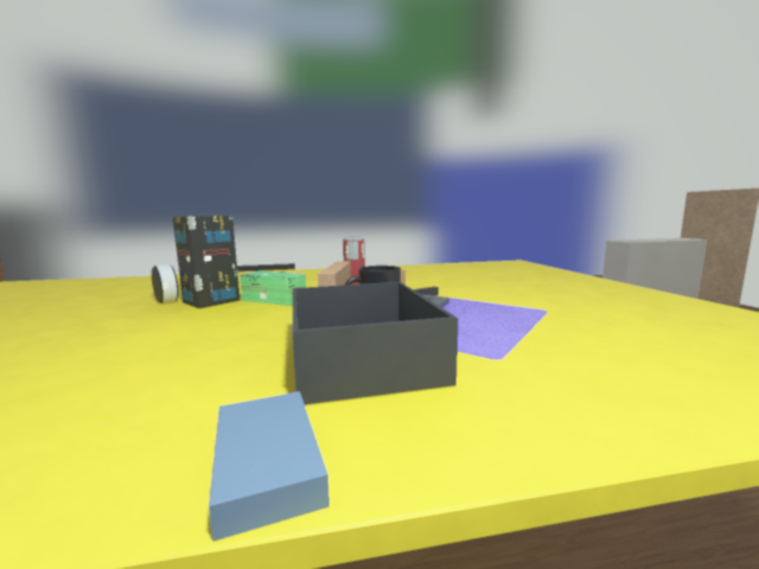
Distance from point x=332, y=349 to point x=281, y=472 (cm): 13.9
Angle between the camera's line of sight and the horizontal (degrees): 11
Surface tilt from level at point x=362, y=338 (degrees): 90
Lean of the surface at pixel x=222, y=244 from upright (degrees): 0
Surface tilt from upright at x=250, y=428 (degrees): 90
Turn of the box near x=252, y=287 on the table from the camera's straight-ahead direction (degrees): 66
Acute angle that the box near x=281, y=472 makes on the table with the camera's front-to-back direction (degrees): 21
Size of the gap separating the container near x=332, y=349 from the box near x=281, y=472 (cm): 1.7
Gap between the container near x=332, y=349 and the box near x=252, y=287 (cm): 20.7
